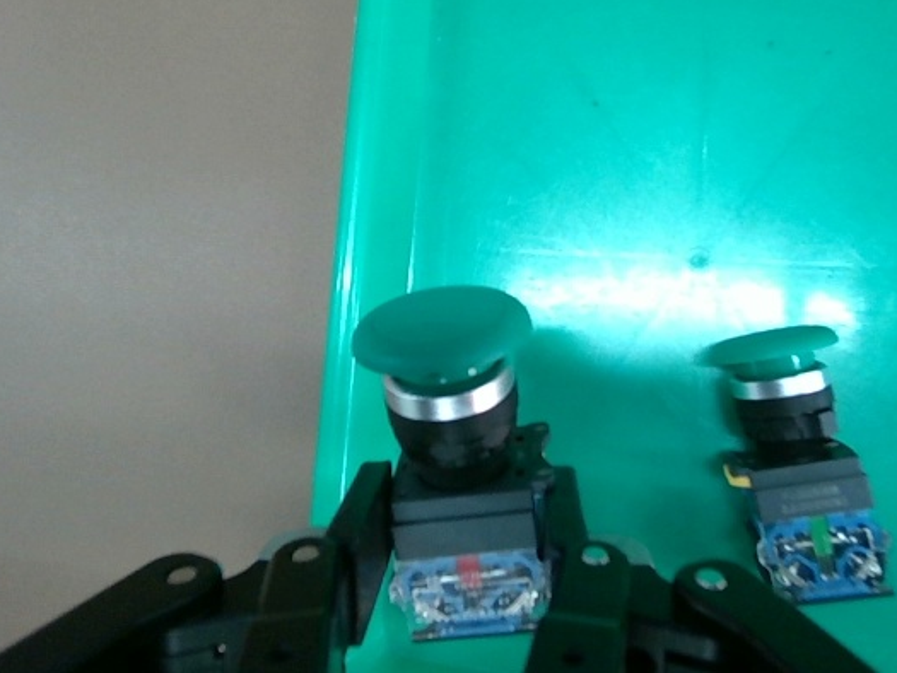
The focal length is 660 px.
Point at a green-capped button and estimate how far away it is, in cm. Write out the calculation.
Location: (433, 339)
Opposite edges: (352, 351), (531, 321)
Size in pixels = sqrt((531 - 352)^2 + (351 - 321)^2) = 181 px
Real size ≈ 4.1 cm
Distance = focal length * real size / size in pixels = 660 * 4.1 / 181 = 15.0 cm
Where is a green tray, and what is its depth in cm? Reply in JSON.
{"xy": [691, 99], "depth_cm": 24.2}
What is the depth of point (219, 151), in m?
0.274
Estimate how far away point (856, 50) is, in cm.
23.3
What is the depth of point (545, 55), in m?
0.254
